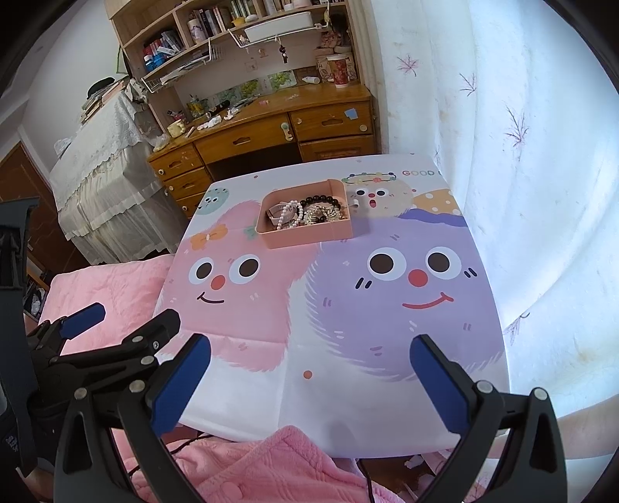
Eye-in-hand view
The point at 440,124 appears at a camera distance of 37.9 cm.
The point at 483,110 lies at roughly 20.9 cm from the camera.
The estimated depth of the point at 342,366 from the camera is 30.6 cm.
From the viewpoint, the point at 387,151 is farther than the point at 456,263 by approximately 43.8 cm.
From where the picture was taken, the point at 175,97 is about 107.5 cm away.
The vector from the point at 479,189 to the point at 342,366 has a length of 35.5 cm.
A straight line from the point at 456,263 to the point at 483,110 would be 25.6 cm long.
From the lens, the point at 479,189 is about 30.4 cm away.
